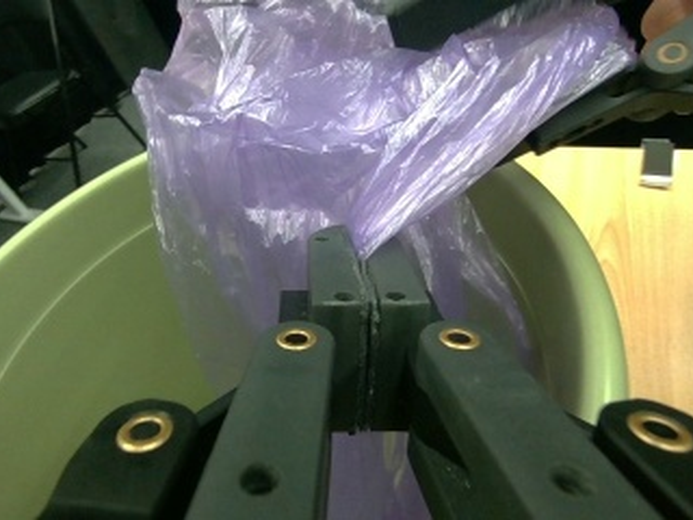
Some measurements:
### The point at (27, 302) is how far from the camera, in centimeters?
around 18.4 cm

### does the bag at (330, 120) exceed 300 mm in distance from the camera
no

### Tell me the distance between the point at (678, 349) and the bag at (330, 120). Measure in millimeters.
around 287 mm

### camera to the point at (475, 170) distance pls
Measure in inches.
around 4.2 in

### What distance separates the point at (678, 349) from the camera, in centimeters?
around 30.3 cm

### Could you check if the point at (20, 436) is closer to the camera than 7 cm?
no

